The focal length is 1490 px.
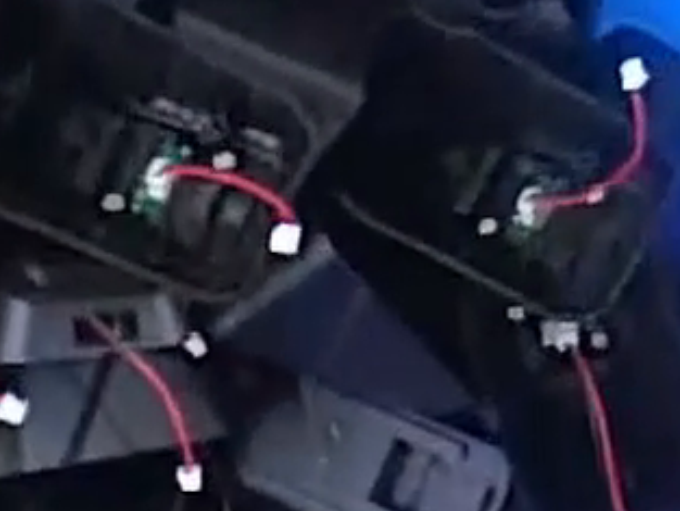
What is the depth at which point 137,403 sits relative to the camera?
0.31m

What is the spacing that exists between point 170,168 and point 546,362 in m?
0.12

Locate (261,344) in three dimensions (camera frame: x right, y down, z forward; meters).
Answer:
(-0.019, 0.021, 0.357)

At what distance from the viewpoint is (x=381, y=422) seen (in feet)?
1.17

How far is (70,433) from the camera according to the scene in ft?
0.99

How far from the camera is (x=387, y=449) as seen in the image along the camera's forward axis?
35.3cm

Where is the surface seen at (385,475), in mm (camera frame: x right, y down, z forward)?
(10, 51, 358)

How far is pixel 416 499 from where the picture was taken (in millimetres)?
356

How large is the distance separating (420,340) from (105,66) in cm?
10.0

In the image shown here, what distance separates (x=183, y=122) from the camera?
0.29m

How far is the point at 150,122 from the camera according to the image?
29.2cm

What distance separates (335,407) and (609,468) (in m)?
0.06

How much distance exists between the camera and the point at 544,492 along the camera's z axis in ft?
1.15

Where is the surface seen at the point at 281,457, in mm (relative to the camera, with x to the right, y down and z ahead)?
(-14, 48, 358)

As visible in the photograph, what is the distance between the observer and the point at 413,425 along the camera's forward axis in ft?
1.16
